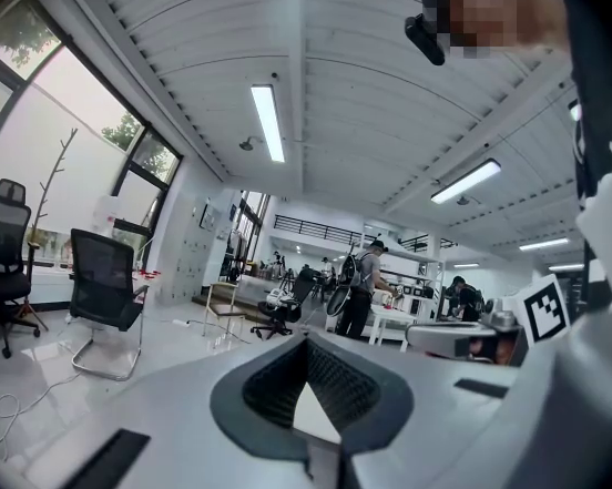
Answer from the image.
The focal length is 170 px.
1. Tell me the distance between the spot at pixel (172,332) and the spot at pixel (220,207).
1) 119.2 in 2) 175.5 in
1
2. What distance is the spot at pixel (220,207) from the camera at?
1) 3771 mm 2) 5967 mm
1
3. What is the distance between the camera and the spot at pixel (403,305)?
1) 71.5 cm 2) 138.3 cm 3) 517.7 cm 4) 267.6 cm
3
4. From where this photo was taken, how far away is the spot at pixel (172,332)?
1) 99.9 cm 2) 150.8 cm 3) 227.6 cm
2
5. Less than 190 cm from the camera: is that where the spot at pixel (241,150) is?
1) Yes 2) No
2
